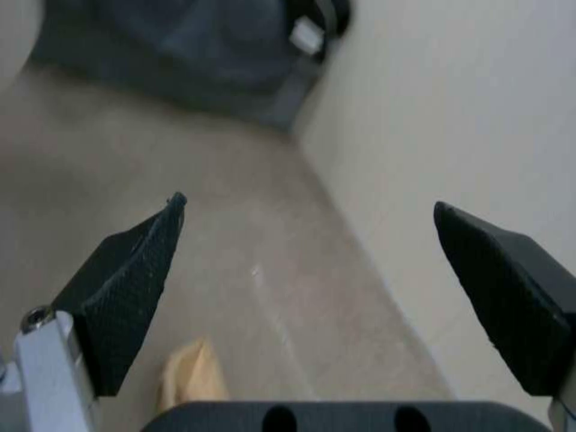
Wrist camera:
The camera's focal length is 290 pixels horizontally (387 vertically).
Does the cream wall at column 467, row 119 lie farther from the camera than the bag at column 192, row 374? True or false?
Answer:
True
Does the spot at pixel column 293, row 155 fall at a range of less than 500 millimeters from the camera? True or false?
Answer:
False
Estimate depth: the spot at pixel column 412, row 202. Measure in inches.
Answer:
It's 29.9 inches away.
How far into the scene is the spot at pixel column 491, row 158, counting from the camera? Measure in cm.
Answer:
The camera is 63.9 centimeters from the spot at pixel column 491, row 158.
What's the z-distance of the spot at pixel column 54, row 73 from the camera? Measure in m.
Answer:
Close to 0.501 meters.
